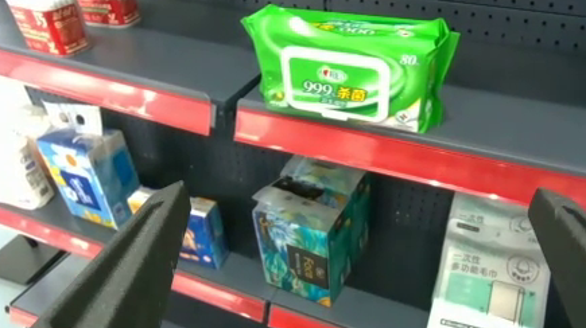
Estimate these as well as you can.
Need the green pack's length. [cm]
Roughly 19.8 cm.
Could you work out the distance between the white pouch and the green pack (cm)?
It's about 44.8 cm.
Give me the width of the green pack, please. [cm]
I'd say 10.8 cm.
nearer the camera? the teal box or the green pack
Pretty sure it's the green pack.
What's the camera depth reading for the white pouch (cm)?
Looks like 69.4 cm.
